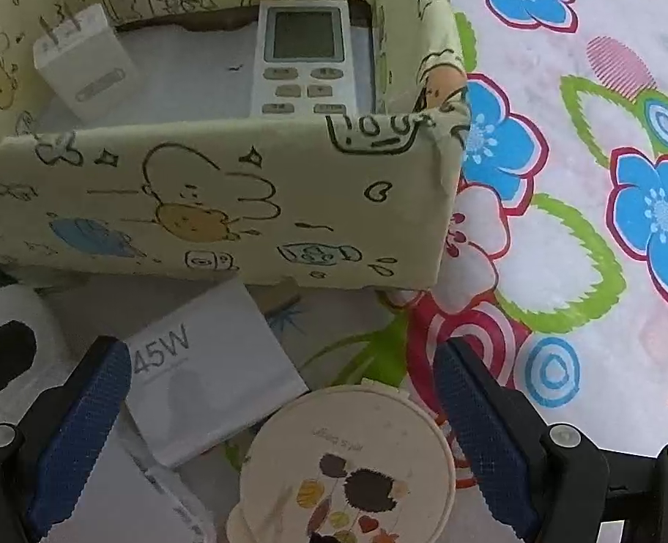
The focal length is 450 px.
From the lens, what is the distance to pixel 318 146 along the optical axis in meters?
0.080

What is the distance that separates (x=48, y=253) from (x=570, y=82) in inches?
10.38

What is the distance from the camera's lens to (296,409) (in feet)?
0.492

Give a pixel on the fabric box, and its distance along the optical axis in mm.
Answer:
(167, 204), 99 mm

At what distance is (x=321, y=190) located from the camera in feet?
0.302

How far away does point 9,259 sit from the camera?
0.509ft

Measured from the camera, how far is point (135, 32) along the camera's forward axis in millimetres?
208

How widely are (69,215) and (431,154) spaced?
9.5 cm

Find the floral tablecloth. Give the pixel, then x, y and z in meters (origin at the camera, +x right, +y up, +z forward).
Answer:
(613, 131), at (0.151, 0.068, 0.198)

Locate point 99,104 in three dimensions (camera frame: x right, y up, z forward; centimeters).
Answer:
(-11.2, 8.0, 18.6)

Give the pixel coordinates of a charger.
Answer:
(83, 61)

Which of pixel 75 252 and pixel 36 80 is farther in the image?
pixel 36 80

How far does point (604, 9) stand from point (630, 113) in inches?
3.88

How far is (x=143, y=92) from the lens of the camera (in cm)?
19.8

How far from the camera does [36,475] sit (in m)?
0.061

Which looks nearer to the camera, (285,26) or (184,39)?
(285,26)

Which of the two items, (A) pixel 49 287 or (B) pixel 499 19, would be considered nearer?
(A) pixel 49 287

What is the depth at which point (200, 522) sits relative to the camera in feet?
0.388

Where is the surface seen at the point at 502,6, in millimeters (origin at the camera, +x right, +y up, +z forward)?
(109, 156, 227)

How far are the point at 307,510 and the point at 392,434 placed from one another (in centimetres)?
3.9
